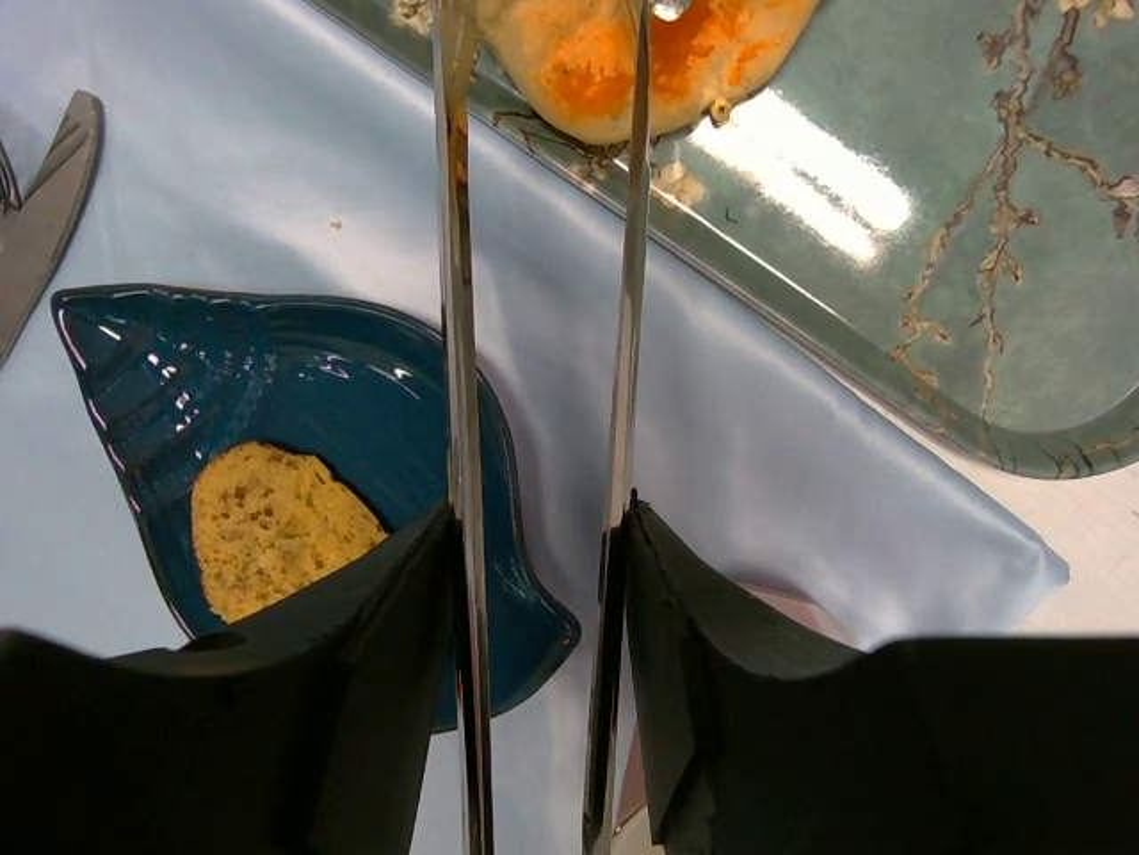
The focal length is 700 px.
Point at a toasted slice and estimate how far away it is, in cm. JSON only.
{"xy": [274, 521], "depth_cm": 24.6}
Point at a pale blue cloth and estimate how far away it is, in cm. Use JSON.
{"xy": [262, 129], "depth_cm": 24.2}
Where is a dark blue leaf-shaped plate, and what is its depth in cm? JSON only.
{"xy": [187, 374], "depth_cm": 24.3}
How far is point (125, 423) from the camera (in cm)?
25.1
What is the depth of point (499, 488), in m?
0.23
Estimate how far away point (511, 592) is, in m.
0.24
